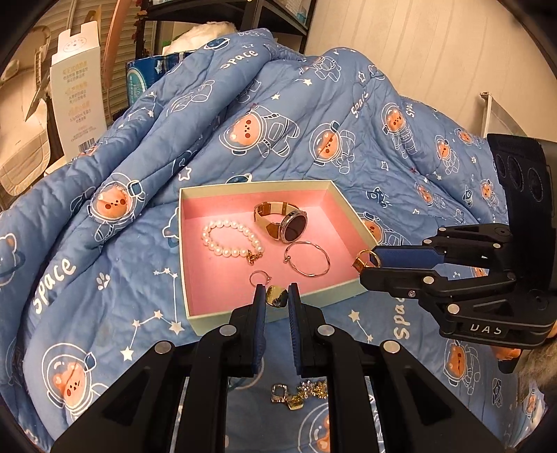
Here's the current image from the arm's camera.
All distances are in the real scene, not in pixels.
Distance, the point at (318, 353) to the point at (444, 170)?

22.7 inches.

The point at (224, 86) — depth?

9.7 inches.

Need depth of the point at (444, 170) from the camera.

16.2 inches.

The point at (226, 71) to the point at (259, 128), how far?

4.6 inches.

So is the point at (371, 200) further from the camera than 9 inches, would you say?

Yes.

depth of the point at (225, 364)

2.5 inches.

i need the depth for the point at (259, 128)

10.5 inches.

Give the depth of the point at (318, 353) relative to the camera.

2.8 inches.

